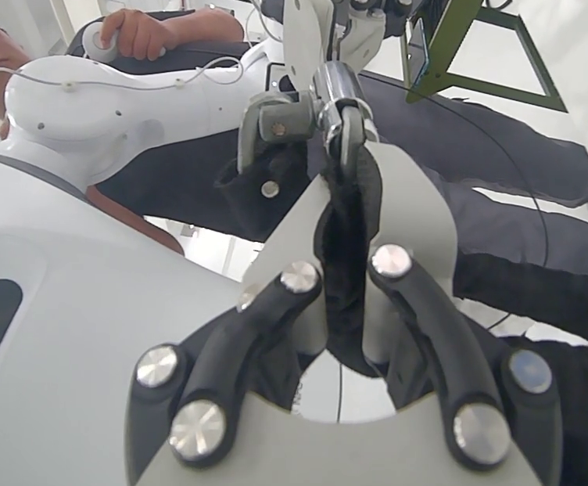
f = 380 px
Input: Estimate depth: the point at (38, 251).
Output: 28.6 centimetres
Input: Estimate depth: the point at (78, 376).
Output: 28.0 centimetres
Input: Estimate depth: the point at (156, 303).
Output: 32.0 centimetres
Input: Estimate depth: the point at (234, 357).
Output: 7.4 centimetres
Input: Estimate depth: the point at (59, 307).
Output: 28.5 centimetres
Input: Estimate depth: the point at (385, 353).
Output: 9.0 centimetres
